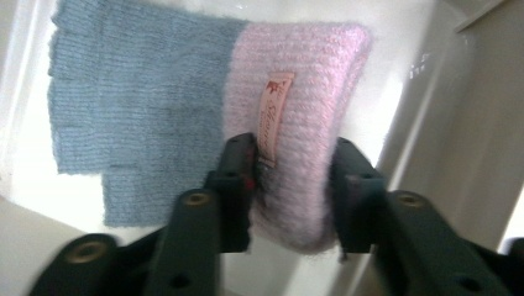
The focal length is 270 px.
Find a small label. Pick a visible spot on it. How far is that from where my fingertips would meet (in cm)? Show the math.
Where the fingertips would meet: pixel (284, 165), depth: about 11.4 cm
Small label: pixel (278, 83), depth: about 8.3 cm
Ahead = object depth - fingertip depth = 8.3 - 11.4 = -3.1 cm
Right of the fingertips: about -0.4 cm
Down from the fingertips: about -2.7 cm
Total distance = sqrt(ahead^2 + right^2 + down^2) = sqrt((-3.1)^2 + (-0.4)^2 + (-2.7)^2) = 4.1 cm
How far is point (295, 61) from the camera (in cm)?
8.1
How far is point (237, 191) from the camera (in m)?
0.071
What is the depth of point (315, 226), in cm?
8.5
